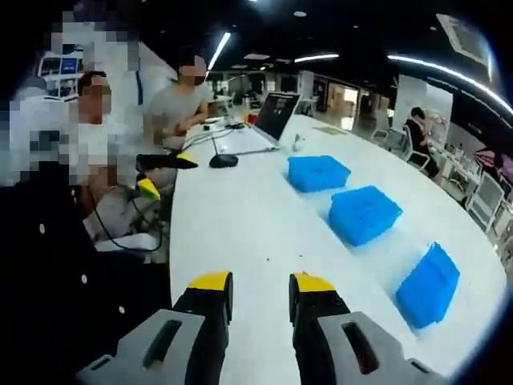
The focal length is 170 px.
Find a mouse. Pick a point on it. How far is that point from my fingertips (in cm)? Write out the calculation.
Where the fingertips would meet: at (274, 263), depth: about 12.8 cm
Mouse: at (221, 160), depth: about 53.8 cm
Ahead = object depth - fingertip depth = 53.8 - 12.8 = 41.0 cm
Right of the fingertips: about -13.6 cm
Down from the fingertips: about -16.4 cm
Straight-line distance = sqrt(ahead^2 + right^2 + down^2) = sqrt(41.0^2 + (-13.6)^2 + (-16.4)^2) = 46.2 cm
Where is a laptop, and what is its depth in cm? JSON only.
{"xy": [260, 136], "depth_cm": 80.2}
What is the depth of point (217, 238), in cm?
30.9
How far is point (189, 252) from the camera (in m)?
0.278
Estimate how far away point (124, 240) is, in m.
0.366
